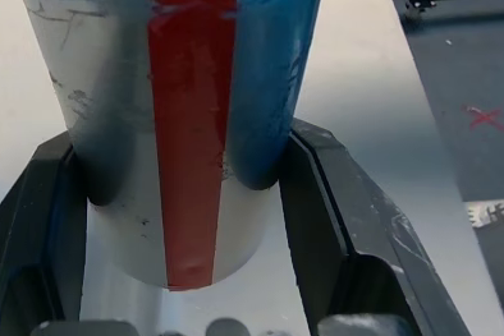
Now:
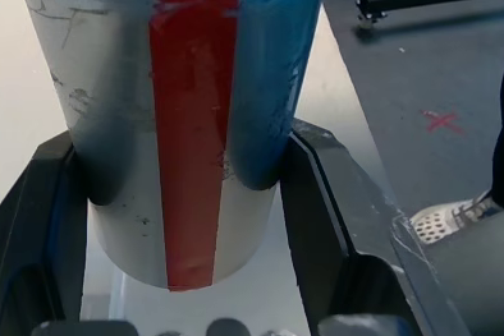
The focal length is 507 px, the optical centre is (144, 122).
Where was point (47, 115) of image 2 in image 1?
hidden
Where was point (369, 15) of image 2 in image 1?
[417, 4]
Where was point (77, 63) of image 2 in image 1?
on the gripper
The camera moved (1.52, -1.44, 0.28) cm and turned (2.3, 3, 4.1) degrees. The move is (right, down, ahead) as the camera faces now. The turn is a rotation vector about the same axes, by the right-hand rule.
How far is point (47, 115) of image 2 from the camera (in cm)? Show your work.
Same point in image 1: hidden, so can't triangulate
Depth ≈ 31.6 cm
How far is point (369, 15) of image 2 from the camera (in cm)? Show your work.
Same point in image 1: (417, 4)
Lens distortion: small
Corrected for the turn = (417, 4) rotated by (-2.3, -3, -4.1) degrees = (373, 10)
Disparity in y = 10 - 15 = -5 px, too small to triangulate
Depth ≈ 139.9 cm
